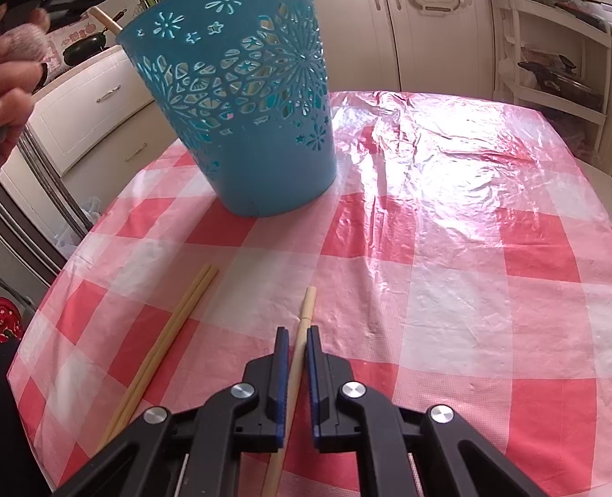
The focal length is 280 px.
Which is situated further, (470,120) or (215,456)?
(470,120)

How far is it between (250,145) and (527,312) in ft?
0.570

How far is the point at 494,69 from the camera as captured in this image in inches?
26.55

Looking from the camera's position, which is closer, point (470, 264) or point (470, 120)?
point (470, 264)

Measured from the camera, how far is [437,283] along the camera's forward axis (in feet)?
0.427

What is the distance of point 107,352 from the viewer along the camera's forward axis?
0.475ft

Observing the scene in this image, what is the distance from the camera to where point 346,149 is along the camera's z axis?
234 millimetres

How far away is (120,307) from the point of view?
17.1 centimetres

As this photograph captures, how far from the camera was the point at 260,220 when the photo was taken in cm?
19.6

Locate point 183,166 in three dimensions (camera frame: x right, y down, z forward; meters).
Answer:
(-0.142, -0.098, 0.298)

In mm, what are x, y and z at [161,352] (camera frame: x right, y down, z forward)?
(-82, 57, 136)

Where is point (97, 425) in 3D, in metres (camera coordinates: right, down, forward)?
(-0.126, 0.104, 0.108)

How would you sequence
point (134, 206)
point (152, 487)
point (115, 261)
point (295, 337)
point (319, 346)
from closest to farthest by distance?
point (152, 487) → point (319, 346) → point (295, 337) → point (115, 261) → point (134, 206)

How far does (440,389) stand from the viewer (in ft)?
0.312

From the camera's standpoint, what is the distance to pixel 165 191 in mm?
270

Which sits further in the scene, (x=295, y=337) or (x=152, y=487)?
(x=295, y=337)

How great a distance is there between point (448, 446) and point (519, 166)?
22.2 centimetres

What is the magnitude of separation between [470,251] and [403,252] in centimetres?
3.9

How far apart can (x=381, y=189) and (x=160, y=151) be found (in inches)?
55.34

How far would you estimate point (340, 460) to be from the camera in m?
0.085

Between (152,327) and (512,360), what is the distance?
198mm

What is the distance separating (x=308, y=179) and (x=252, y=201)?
0.041 m

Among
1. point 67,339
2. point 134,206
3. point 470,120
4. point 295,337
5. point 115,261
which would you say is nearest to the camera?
point 295,337
